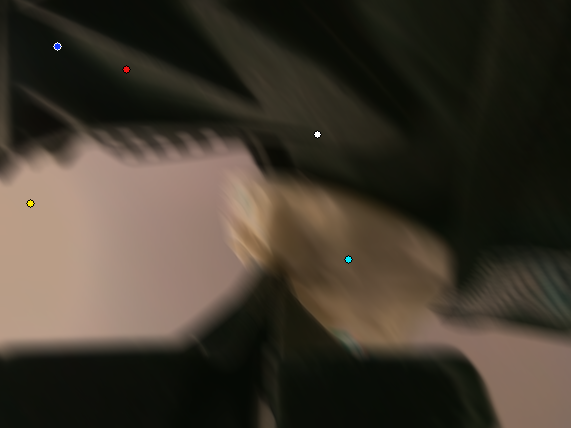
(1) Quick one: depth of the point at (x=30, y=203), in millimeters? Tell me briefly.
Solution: Looks like 640 mm.
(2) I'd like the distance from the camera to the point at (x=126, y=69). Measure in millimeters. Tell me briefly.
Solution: The depth is 79 mm.
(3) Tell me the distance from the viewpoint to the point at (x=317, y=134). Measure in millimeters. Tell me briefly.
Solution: The point at (x=317, y=134) sits about 85 mm away.
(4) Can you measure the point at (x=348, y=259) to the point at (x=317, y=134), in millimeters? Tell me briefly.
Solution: It comes to 64 mm.
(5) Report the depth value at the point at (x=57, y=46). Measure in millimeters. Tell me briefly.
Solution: 80 mm from the camera.
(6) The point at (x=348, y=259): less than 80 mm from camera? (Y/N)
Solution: N.
